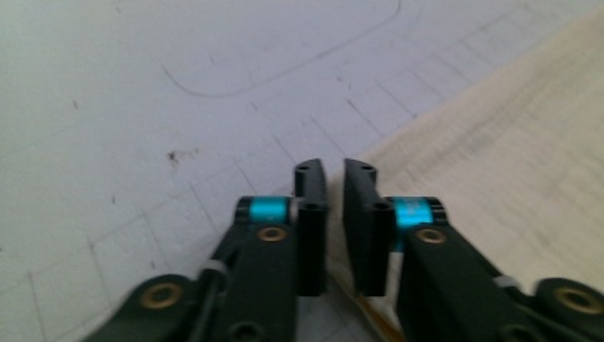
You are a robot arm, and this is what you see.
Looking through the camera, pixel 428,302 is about 60 millimeters away.
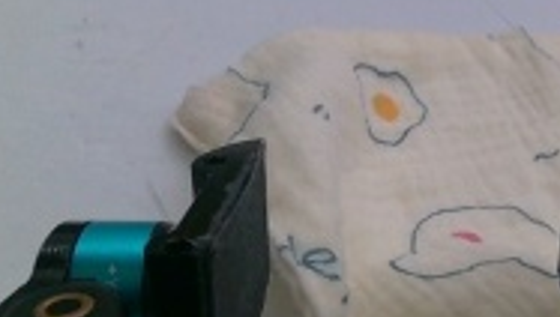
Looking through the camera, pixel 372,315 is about 137 millimeters away.
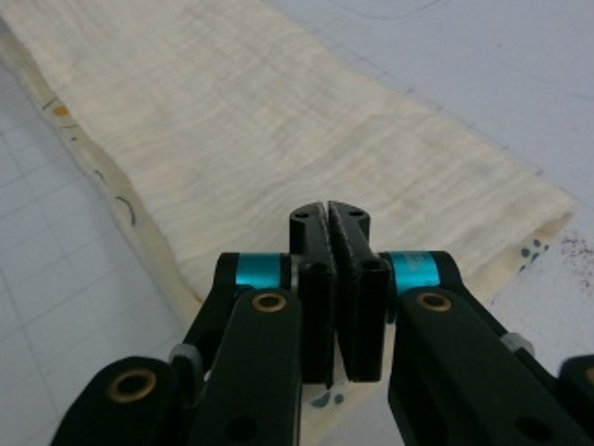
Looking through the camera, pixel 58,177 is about 190 millimeters away.
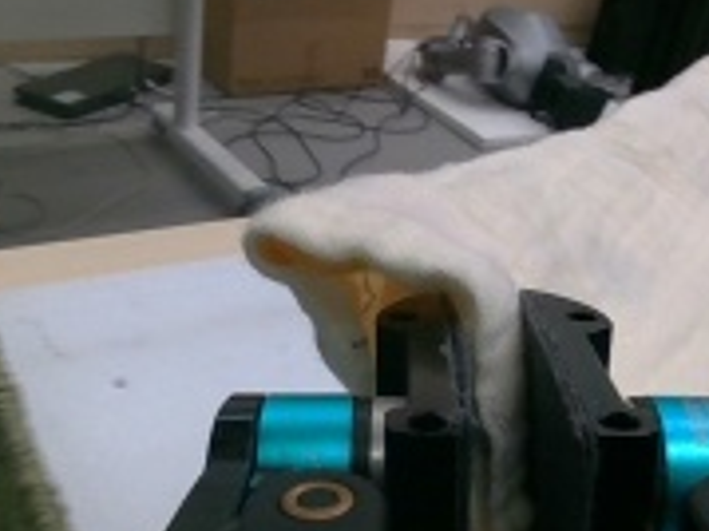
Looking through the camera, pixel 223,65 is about 2533 millimeters away.
